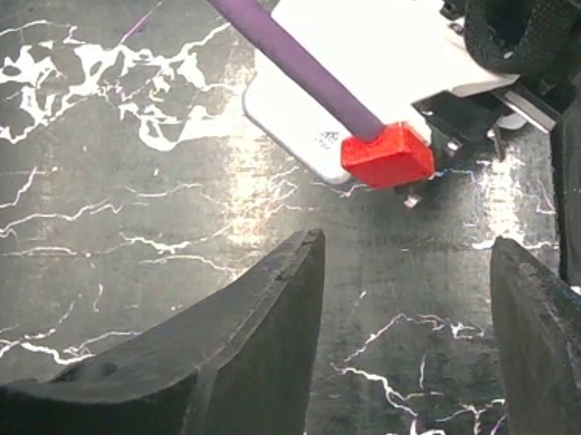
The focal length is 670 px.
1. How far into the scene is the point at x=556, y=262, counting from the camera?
0.331 m.
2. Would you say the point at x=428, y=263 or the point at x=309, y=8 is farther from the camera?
The point at x=428, y=263.
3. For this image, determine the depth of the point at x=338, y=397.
0.336 m.
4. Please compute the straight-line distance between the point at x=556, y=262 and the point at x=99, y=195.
0.236 m.
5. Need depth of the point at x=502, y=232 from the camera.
0.336 m.
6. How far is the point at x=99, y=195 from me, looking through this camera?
0.361 m.
